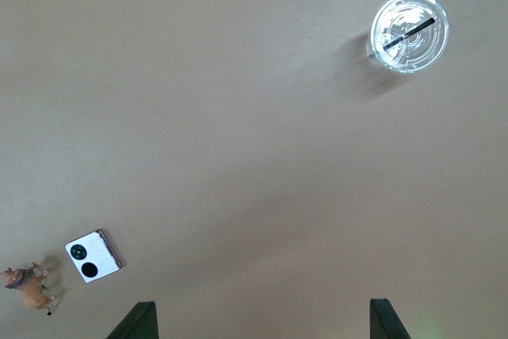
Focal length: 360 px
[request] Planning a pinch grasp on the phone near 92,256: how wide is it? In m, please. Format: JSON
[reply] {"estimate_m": 0.079}
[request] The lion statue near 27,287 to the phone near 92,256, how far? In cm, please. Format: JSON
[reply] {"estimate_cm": 14.5}
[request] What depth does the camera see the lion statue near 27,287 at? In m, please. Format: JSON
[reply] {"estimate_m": 0.680}
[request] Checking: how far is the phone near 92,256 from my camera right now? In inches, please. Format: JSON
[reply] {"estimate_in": 26.4}
